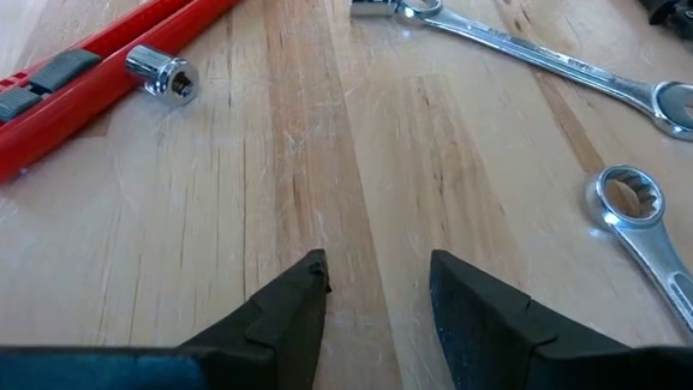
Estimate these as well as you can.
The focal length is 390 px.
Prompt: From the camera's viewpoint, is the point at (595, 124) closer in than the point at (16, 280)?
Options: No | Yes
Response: No

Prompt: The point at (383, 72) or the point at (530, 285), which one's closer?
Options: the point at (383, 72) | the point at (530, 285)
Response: the point at (530, 285)

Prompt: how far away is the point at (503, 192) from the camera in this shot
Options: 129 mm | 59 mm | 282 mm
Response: 129 mm

